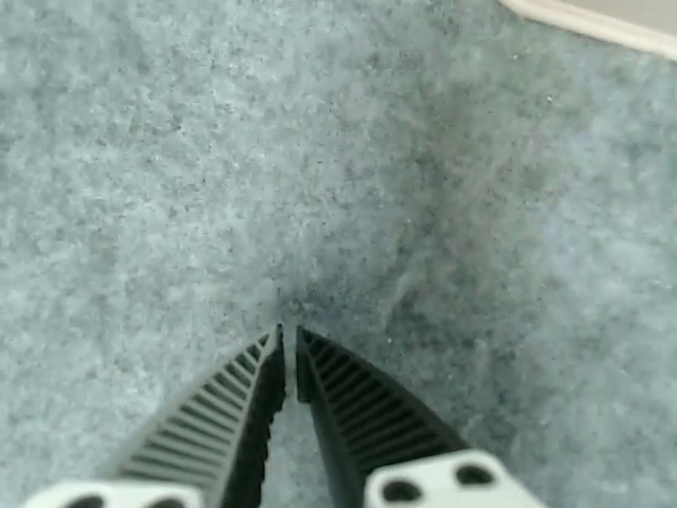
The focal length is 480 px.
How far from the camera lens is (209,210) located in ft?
0.541

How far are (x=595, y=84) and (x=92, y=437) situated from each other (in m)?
0.202

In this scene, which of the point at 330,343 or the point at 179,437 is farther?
the point at 330,343

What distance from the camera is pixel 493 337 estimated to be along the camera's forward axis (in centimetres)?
15.1

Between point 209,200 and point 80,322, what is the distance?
6.1 cm

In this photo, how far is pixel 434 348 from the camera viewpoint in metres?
0.152

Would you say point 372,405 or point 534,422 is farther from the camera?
point 534,422

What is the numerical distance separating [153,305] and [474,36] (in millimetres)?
141

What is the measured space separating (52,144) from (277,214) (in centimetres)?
8.7

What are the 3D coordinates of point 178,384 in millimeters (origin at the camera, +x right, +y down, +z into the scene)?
(-52, 42, 160)

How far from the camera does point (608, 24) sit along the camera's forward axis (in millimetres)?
153

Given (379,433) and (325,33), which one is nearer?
(379,433)

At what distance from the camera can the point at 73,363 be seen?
163 millimetres

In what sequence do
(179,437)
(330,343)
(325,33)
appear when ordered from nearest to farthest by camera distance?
(179,437) < (330,343) < (325,33)

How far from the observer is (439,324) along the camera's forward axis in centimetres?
15.3

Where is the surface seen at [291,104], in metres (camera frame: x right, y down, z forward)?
(-0.015, -0.054, 0.166)

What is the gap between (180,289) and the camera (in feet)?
0.534

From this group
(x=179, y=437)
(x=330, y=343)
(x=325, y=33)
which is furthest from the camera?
(x=325, y=33)

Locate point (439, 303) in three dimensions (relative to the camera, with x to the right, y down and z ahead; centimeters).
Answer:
(3.4, 1.4, 15.4)

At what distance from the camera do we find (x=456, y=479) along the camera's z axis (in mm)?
74

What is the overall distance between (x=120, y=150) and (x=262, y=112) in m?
0.053

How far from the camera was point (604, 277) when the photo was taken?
0.490 ft

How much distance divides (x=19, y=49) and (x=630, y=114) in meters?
0.217
